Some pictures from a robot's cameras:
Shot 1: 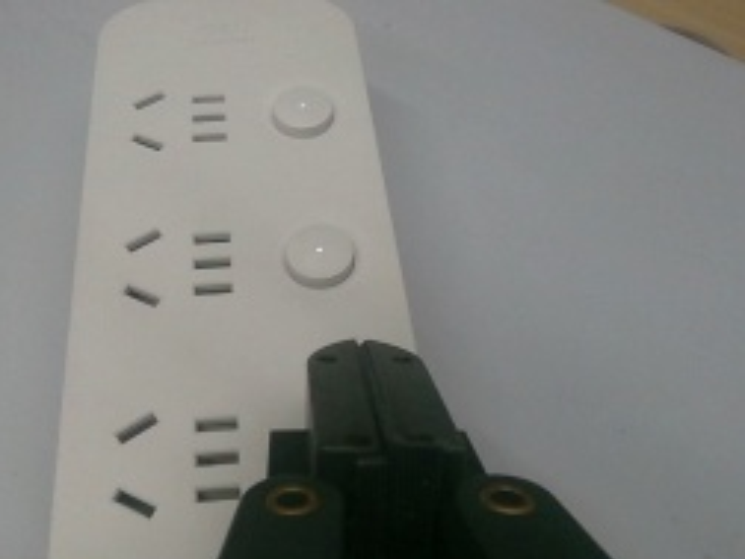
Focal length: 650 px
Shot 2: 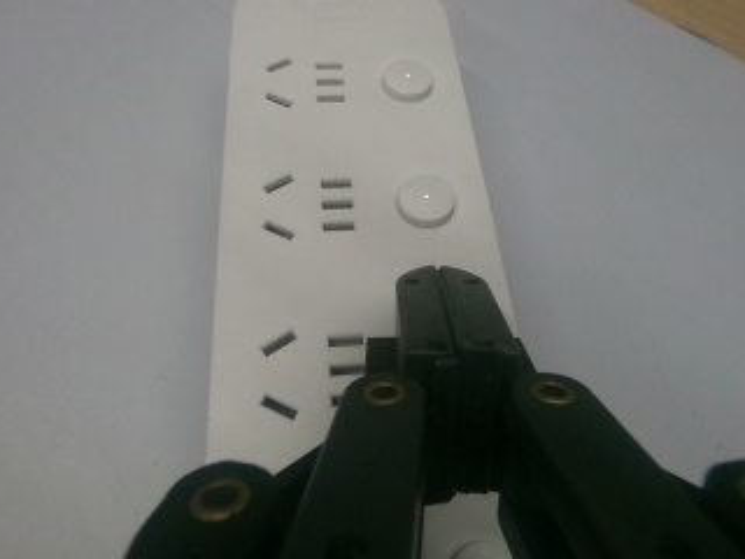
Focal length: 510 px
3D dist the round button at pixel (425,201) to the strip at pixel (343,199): 0.8 in
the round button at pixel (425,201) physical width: 0.6 in
